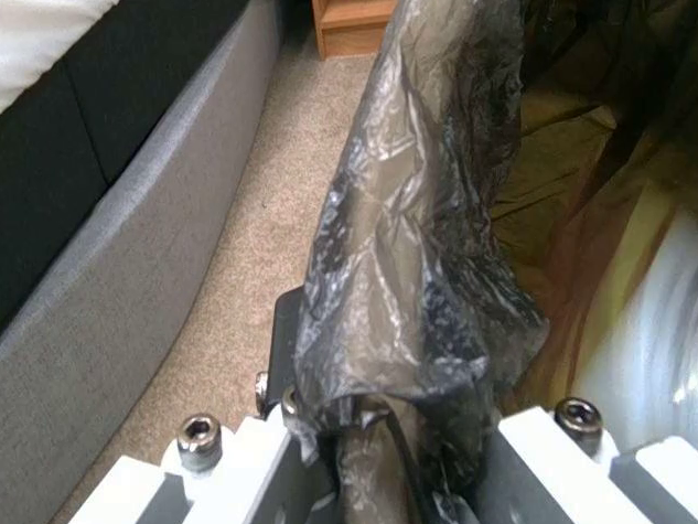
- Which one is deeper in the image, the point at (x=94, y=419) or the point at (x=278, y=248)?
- The point at (x=278, y=248)
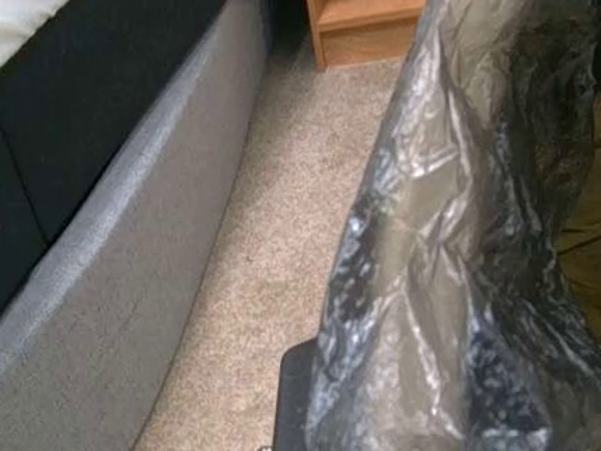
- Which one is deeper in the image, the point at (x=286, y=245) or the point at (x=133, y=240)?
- The point at (x=286, y=245)
